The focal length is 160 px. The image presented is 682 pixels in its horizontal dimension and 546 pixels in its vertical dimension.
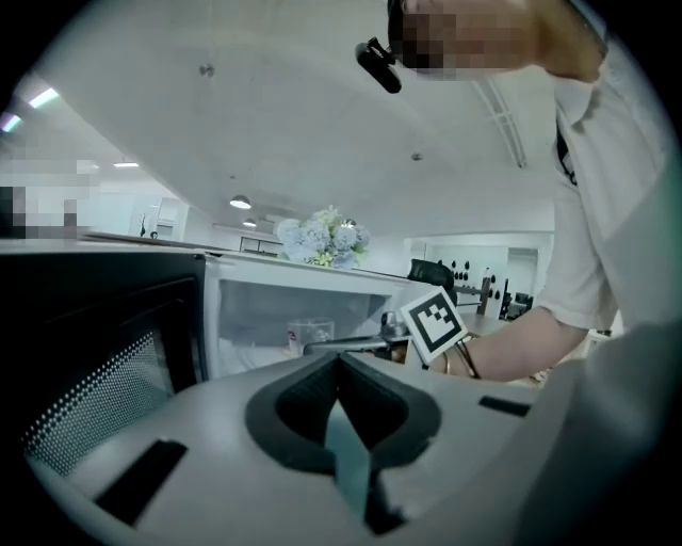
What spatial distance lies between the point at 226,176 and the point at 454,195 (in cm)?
545.9

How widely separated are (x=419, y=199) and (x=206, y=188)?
5.57 metres

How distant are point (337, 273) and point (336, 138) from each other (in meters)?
3.54

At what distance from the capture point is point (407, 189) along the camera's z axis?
3.90 meters

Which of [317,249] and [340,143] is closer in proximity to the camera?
[317,249]

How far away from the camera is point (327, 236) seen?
0.818 feet

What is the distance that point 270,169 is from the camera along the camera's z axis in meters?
3.48

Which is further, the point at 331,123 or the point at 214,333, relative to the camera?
the point at 331,123

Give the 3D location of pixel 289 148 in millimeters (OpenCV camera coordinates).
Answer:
(-1098, -2657, 2887)

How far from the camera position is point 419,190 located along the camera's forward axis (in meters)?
3.61

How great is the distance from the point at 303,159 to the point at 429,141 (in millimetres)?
2728

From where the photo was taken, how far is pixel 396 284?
29.7 cm

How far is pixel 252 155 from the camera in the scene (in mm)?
2846

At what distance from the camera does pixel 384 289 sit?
11.20 inches

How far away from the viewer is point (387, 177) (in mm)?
3631

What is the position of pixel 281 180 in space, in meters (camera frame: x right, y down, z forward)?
(-1.653, -2.580, 4.053)

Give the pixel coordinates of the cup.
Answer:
(310, 336)

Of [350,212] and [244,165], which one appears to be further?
[350,212]
